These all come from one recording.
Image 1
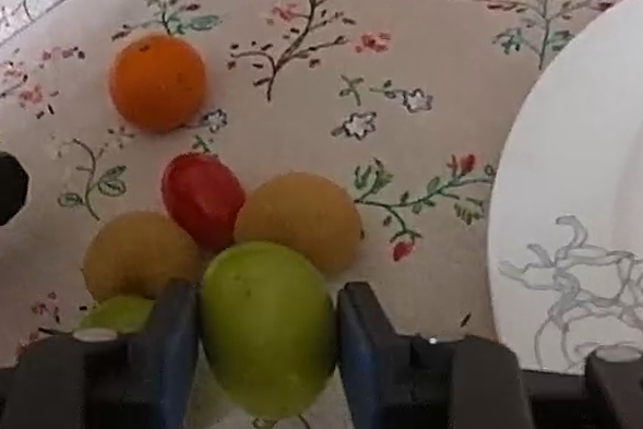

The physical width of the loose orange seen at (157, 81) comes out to 32 millimetres.
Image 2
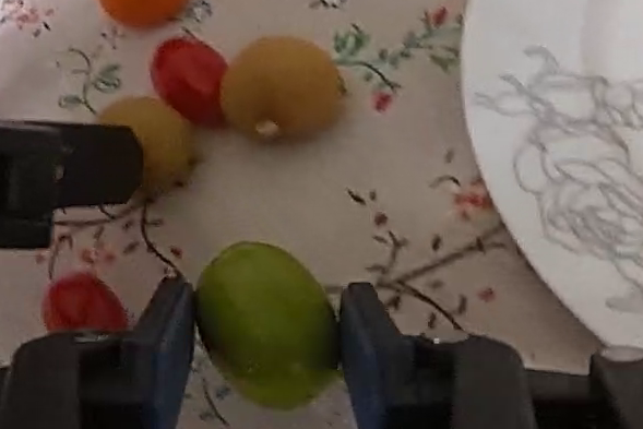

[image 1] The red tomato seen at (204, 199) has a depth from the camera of 210 millimetres.
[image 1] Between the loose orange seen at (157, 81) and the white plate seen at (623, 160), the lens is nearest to the white plate.
